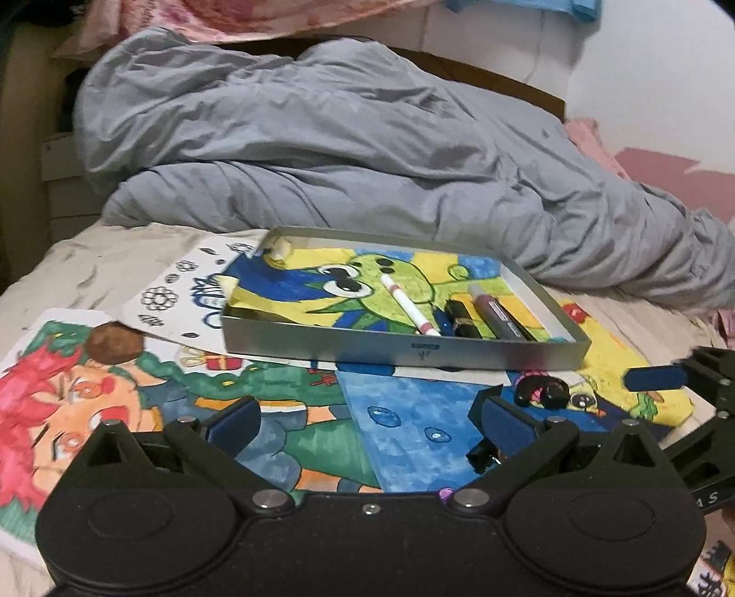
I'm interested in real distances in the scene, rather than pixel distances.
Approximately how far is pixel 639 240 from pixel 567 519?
0.636 m

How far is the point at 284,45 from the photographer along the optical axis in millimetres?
839

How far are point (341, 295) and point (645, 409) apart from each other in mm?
353

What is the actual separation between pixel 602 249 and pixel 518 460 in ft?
1.762

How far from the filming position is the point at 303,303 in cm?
35.1

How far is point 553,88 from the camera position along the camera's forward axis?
110.6 cm

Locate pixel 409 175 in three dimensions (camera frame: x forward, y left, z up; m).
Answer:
(0.511, -0.058, 0.223)

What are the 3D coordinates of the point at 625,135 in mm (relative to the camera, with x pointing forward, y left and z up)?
(888, -948, 679)

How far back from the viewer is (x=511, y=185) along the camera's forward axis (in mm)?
544

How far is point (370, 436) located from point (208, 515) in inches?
7.10

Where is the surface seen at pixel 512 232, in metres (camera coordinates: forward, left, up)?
(0.486, -0.214, 0.129)

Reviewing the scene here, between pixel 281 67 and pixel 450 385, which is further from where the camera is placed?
pixel 281 67

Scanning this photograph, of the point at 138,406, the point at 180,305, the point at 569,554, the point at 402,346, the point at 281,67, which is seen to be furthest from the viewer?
the point at 281,67

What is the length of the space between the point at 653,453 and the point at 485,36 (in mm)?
1542

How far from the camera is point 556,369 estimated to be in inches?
12.06

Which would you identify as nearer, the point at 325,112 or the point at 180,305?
the point at 180,305

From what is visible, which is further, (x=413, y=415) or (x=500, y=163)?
(x=500, y=163)

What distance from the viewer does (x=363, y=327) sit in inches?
12.99

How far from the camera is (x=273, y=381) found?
0.829 feet

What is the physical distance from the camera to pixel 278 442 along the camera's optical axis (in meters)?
0.205

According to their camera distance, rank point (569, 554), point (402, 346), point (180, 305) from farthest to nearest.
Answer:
point (180, 305) → point (402, 346) → point (569, 554)

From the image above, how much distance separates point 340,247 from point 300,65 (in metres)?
0.504

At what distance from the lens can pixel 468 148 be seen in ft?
1.779
